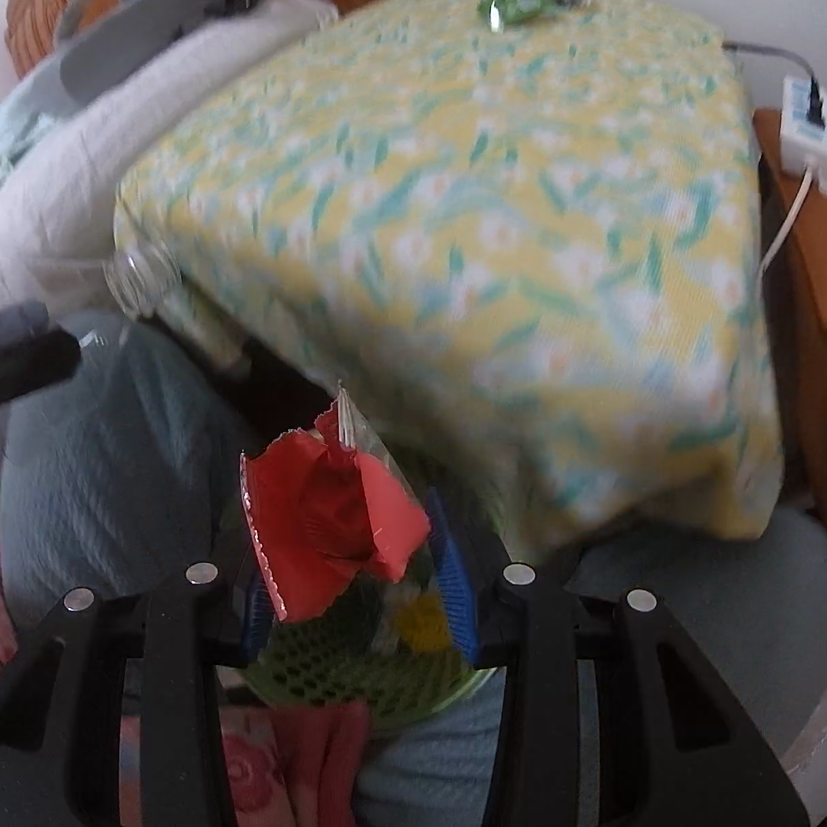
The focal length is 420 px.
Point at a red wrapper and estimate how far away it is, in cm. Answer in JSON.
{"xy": [327, 512], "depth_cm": 9.6}
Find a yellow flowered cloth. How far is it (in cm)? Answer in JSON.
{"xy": [509, 236], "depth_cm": 13.4}
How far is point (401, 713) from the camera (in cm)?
26.4
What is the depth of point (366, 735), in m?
0.20
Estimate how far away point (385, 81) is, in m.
0.22
